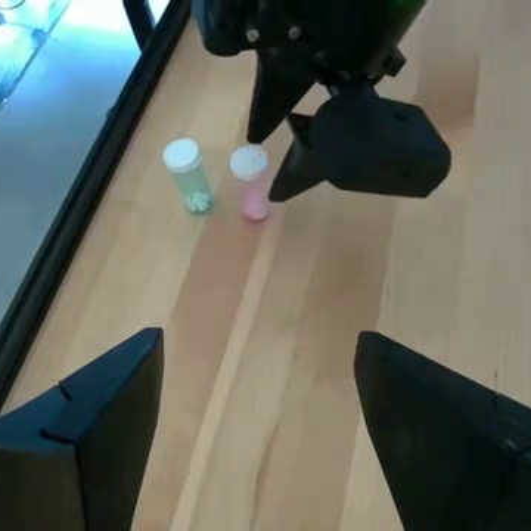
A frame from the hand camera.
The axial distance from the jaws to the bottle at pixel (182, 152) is 0.26 m.
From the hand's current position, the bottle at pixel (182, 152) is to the left.
